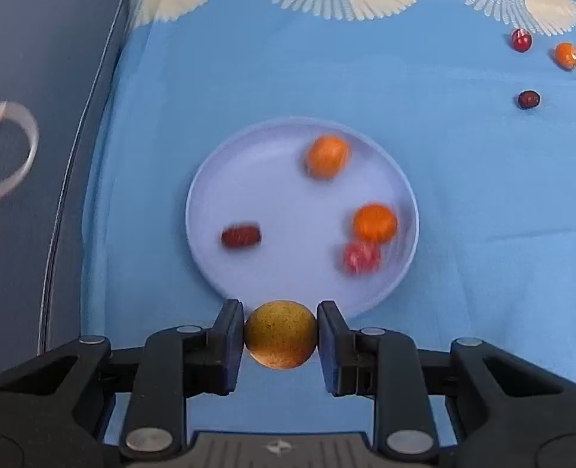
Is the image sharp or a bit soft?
a bit soft
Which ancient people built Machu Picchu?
Machu Picchu was built by the Inca.
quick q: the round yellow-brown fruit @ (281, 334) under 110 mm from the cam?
No.
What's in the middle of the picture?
a pale plate
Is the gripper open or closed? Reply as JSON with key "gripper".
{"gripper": "open"}
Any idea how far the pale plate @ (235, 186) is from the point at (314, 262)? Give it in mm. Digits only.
100
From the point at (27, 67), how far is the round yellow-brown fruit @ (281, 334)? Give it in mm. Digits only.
328
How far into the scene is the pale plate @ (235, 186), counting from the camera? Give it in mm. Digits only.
399
